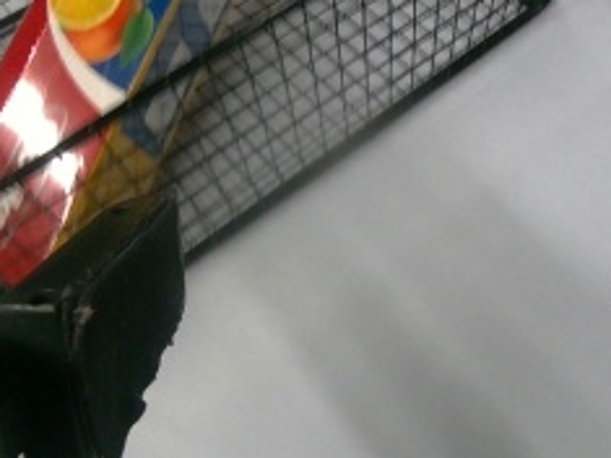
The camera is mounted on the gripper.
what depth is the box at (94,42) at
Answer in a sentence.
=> The camera sees the box at (94,42) at a depth of 0.208 m.
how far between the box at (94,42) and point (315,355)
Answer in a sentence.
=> The box at (94,42) and point (315,355) are 0.145 m apart.
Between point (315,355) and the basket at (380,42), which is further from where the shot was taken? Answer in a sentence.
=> Between the basket at (380,42) and point (315,355), the one lying at greater depth is the basket at (380,42).
